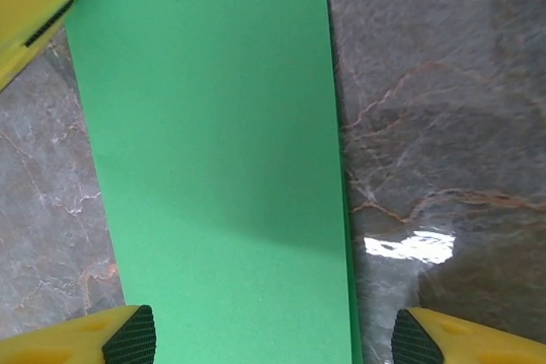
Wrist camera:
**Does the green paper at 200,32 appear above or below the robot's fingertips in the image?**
In the image, the green paper at 200,32 is above the robot's fingertips.

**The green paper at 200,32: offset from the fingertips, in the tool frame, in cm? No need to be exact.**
Measured from the fingertips in the tool frame, the green paper at 200,32 lies 2 centimeters to the left, 6 centimeters up and 4 centimeters forward.

